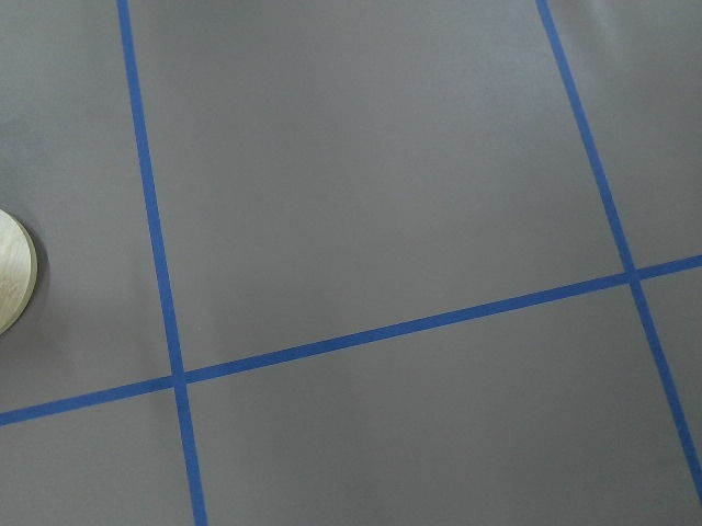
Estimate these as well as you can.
* **point <147, 341> depth estimate (meters):** 0.43
* **point <575, 189> depth estimate (meters):** 0.46
* **point <221, 162> depth estimate (meters):** 0.46
* **point <11, 359> depth estimate (meters):** 0.42
* **point <308, 444> depth estimate (meters):** 0.42
